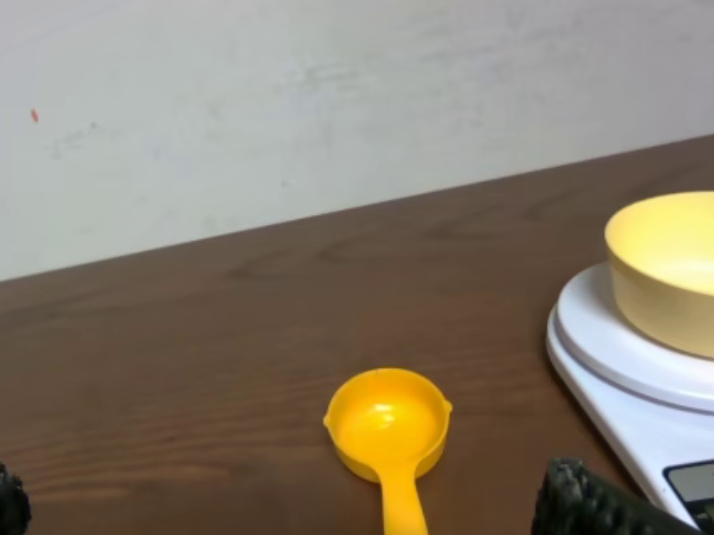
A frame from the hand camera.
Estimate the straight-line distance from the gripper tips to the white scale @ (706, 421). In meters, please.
The gap is 0.260 m.
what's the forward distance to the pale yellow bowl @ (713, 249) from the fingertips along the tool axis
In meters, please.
Estimated 0.235 m.
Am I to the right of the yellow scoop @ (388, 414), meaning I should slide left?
No.
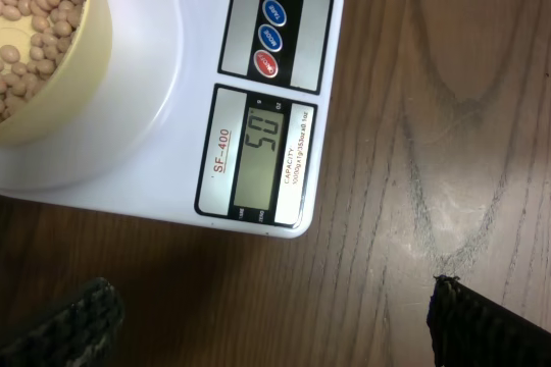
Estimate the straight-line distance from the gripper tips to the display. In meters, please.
The gap is 0.100 m.
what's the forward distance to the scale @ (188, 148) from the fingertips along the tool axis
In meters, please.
Estimated 0.086 m.
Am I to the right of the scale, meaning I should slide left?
Yes.
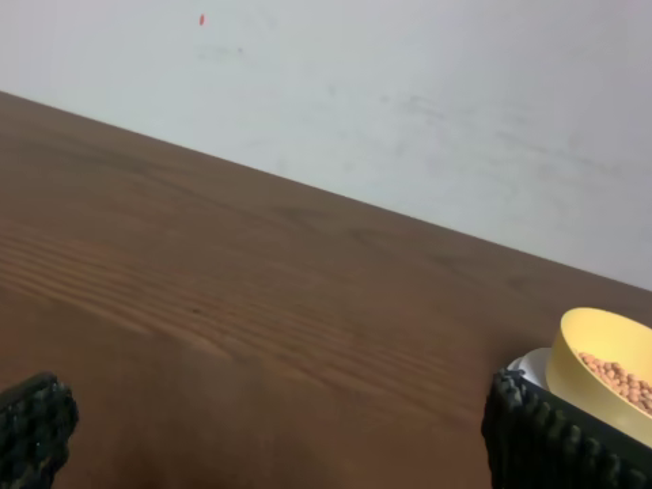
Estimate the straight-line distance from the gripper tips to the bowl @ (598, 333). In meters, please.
The gap is 0.355 m.
